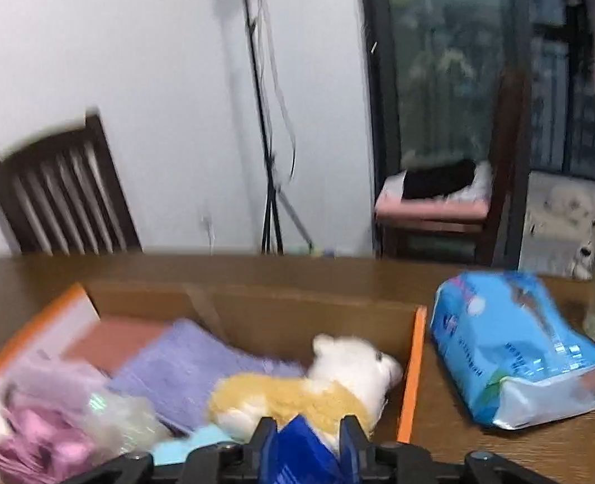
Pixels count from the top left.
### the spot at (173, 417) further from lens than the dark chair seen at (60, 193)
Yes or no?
no

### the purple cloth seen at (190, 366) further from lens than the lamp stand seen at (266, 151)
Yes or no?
no

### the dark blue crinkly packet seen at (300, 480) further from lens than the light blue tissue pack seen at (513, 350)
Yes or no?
no

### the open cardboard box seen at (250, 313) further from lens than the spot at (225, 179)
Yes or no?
no

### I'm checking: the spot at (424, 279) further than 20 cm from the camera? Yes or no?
yes

